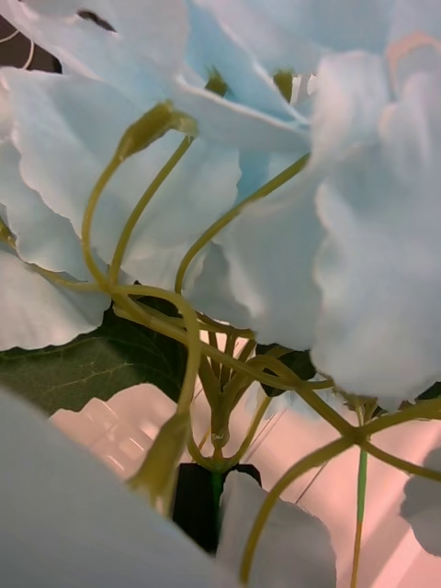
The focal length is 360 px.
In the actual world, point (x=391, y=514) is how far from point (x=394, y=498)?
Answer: 11 mm.
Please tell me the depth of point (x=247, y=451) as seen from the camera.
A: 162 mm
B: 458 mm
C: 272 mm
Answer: C
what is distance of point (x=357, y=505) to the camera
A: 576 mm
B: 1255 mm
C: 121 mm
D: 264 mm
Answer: D
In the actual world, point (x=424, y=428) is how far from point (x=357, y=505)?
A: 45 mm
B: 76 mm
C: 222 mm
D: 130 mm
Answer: B
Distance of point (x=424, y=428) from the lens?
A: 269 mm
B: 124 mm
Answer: A
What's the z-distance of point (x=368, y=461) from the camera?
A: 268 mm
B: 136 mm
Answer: A
